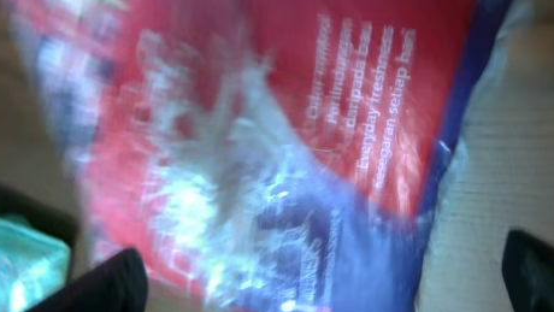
side offset the green packet	Left: 7.2 inches
gripper advance to level with the green packet	4.2 inches
